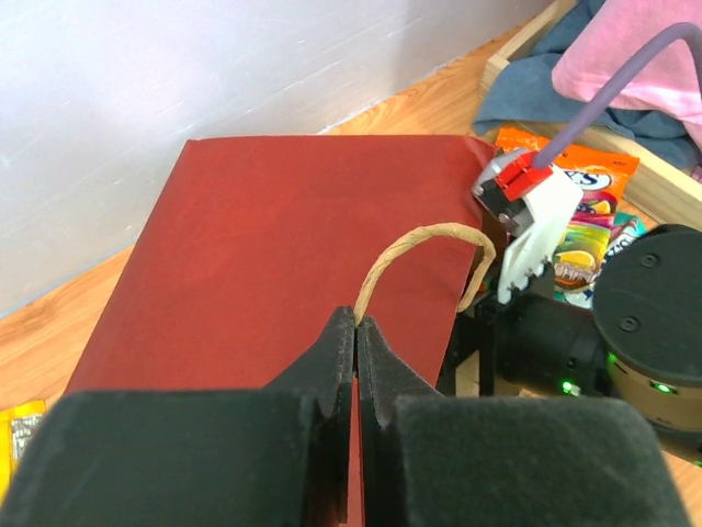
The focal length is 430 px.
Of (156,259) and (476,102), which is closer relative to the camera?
(156,259)

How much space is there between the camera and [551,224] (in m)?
0.219

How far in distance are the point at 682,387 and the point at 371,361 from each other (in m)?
0.110

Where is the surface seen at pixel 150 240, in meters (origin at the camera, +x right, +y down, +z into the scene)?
(-0.144, -0.018, 0.297)

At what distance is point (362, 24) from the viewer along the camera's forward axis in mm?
399

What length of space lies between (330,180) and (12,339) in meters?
0.379

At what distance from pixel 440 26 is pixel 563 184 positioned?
325 millimetres

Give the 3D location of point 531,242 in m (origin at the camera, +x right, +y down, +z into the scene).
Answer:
(0.089, -0.013, 0.220)

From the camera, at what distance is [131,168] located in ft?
1.244

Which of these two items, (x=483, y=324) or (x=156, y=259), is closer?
(x=483, y=324)

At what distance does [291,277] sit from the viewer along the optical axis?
0.254m

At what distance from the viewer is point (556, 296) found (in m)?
0.383

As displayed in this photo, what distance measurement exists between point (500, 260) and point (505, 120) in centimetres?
27.7

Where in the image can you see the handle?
(422, 233)

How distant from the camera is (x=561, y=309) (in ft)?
0.763

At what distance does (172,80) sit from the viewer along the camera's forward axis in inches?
13.21

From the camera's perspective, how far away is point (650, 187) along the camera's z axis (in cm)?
41.1

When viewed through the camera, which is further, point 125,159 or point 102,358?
point 125,159
